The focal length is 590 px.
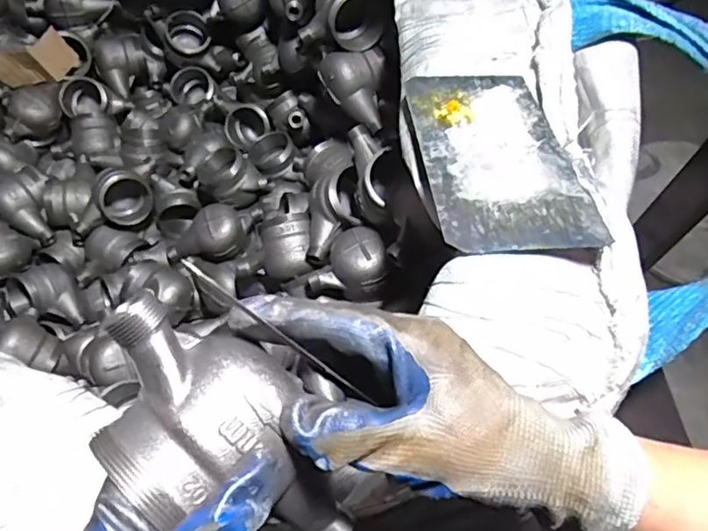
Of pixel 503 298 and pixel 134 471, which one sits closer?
pixel 134 471

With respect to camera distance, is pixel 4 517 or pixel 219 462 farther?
pixel 4 517

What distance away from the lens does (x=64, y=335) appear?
0.90 metres

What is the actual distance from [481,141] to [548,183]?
70mm

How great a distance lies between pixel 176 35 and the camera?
1.05m

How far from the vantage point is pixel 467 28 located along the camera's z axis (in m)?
0.61

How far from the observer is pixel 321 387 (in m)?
0.28

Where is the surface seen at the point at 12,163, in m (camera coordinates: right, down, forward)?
(-0.568, -0.170, 0.976)

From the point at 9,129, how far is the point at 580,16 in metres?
0.88

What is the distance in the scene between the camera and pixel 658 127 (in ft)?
4.28

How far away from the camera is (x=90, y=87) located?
1029 millimetres

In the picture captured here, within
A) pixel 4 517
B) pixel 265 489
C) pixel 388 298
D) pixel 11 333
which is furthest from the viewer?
pixel 11 333

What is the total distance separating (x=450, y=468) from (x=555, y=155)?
12.64 inches

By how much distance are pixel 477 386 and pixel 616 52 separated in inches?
16.25

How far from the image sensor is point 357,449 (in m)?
0.24

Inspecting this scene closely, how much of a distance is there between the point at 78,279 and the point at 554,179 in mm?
762

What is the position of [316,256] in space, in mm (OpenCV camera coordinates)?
(-46, -11, 718)

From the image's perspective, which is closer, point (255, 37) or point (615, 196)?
point (615, 196)

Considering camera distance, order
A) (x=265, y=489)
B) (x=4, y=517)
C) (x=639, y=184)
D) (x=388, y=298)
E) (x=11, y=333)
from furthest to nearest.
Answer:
(x=639, y=184), (x=11, y=333), (x=388, y=298), (x=4, y=517), (x=265, y=489)

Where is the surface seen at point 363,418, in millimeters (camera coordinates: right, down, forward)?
(4, 63, 240)

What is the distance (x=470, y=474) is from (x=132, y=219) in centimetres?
80.6

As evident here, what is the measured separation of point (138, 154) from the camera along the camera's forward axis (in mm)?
955

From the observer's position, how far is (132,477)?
0.23m
